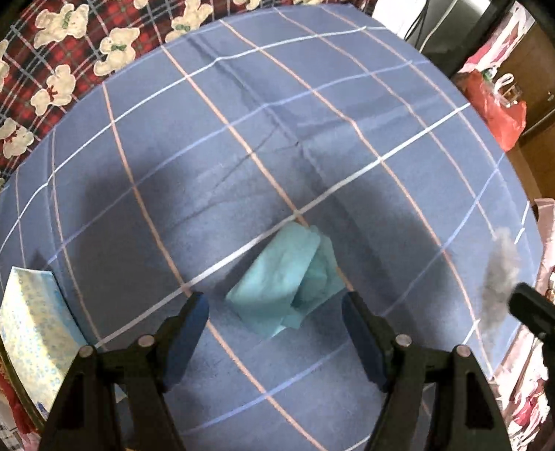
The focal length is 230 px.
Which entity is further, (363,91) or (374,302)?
(363,91)

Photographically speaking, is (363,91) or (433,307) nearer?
(433,307)

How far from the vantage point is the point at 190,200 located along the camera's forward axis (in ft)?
0.491

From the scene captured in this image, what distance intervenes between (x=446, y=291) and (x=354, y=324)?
0.119 meters

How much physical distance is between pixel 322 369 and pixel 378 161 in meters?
0.164

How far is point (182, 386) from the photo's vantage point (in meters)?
0.117

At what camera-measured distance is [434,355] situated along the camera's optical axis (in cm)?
6.1

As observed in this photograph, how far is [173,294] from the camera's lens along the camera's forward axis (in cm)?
13.3

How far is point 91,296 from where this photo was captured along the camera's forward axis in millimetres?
125

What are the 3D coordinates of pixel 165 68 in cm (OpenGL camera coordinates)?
(-12.6, 18.1, -18.7)

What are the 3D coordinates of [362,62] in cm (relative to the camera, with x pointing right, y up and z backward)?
(10.2, 19.6, -20.4)

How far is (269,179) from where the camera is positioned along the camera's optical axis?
15.7 cm

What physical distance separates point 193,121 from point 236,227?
103 mm

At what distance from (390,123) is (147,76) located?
26.6 centimetres

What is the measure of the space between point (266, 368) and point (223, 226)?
99 mm

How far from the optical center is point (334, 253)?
0.147m

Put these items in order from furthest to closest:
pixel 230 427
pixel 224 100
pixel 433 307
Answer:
pixel 224 100
pixel 433 307
pixel 230 427

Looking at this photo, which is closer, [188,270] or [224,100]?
[188,270]

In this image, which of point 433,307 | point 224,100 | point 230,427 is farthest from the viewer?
point 224,100

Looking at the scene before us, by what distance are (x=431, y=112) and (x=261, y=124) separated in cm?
20.0

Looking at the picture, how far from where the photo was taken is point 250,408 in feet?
0.383

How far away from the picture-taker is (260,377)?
0.406 ft

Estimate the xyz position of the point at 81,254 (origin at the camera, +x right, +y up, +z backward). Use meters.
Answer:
(-0.162, -0.021, -0.132)
